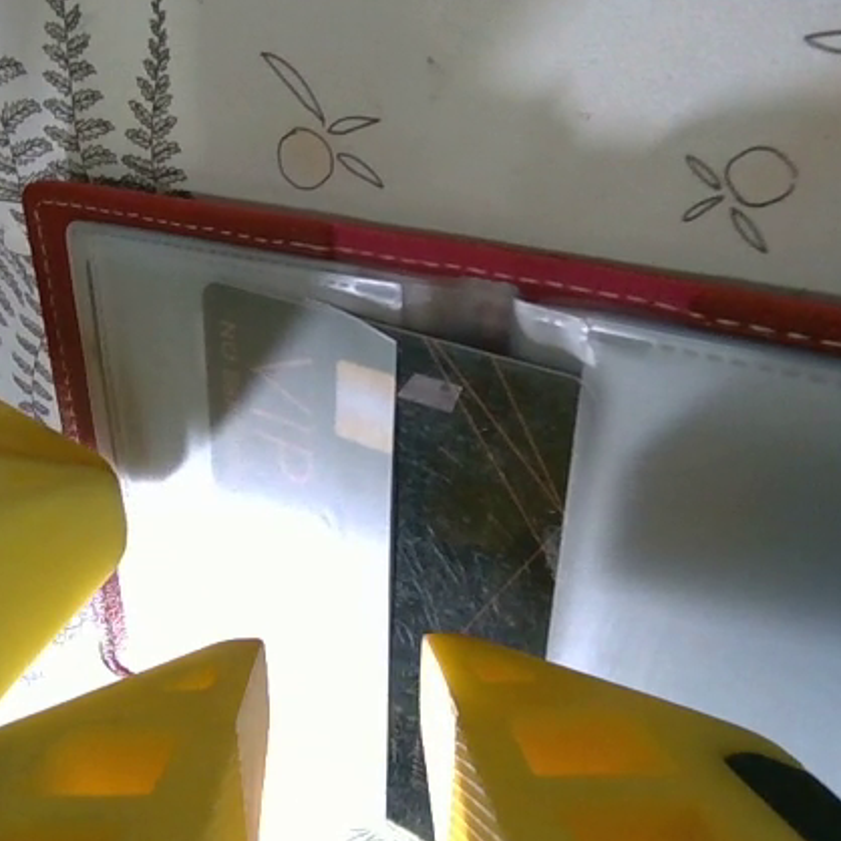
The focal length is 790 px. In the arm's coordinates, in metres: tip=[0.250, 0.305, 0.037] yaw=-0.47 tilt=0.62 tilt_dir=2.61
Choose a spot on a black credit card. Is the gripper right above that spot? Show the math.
Black credit card: pixel (481, 495)
Going straight down, the gripper lands at: (426, 588)
Error right in the image ≈ 0.006 m
Error up in the image ≈ 0.017 m
Image right, in the arm's axes = (cos(yaw), sin(yaw)) = (cos(-0.47), sin(-0.47)) = (0.892, -0.453)
Image up, in the arm's axes = (-sin(yaw), cos(yaw)) = (0.453, 0.892)
Move = error right × image right + error up × image up = 0.006 × (0.892, -0.453) + 0.017 × (0.453, 0.892) = (0.013, 0.012) m
Goal = tip + move = (0.250, 0.305) + (0.013, 0.012) = (0.263, 0.317) m
Length of the move = √(0.013² + 0.012²) = 0.018 m
Lined up (within 0.02 m)? 0.018 < 0.02, so yes
